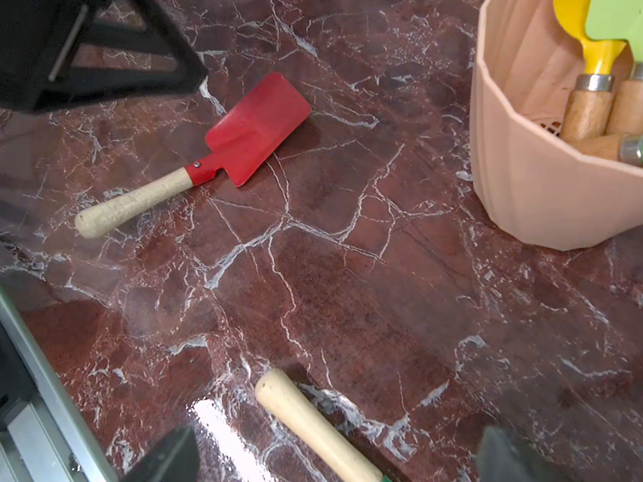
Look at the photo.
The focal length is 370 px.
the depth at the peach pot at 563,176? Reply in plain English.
Depth: 15.6 centimetres.
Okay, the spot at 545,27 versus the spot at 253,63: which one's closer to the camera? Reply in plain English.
Should be the spot at 545,27.
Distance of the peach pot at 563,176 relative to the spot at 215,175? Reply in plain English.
They're about 26.7 centimetres apart.
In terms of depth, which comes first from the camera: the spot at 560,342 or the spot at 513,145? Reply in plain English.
Should be the spot at 513,145.
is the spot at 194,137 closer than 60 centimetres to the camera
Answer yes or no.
yes
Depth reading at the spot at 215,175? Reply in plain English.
33.3 centimetres.
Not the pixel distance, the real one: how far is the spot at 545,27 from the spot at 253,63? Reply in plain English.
Around 26.2 centimetres.
